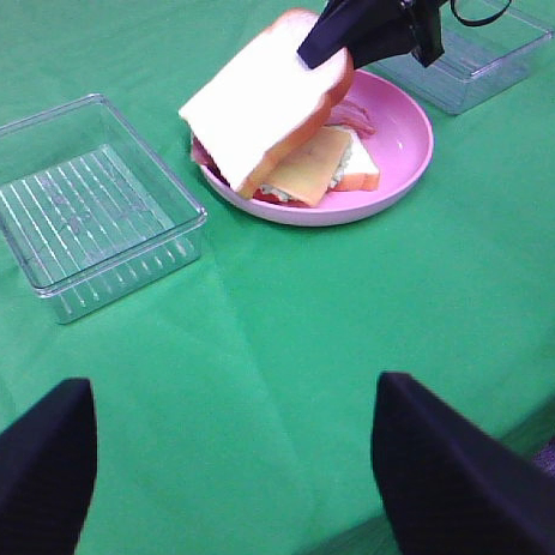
The lateral offset of the bread at (264, 104) from the gripper fingertips is 3 centimeters right.
The along-axis distance from the fingertips to the bread at (264, 104) works out to 37 centimeters.
